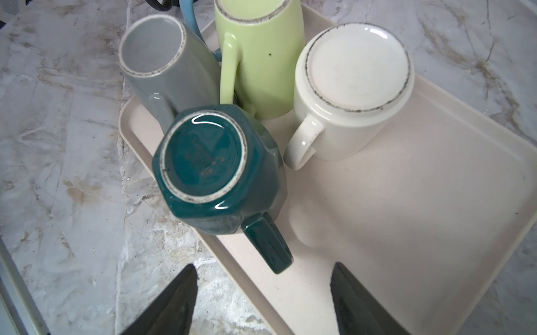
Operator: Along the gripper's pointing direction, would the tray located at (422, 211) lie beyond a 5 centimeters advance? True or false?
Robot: true
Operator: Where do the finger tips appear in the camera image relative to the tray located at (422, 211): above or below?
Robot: below
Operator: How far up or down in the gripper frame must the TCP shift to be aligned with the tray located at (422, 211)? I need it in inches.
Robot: down by 1.0 inches
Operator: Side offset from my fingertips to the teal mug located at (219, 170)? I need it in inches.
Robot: left by 0.9 inches
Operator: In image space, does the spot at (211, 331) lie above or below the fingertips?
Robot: below
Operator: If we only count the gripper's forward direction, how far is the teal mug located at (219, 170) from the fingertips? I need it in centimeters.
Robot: 2.0 centimeters
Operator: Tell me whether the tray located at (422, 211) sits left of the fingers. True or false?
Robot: false
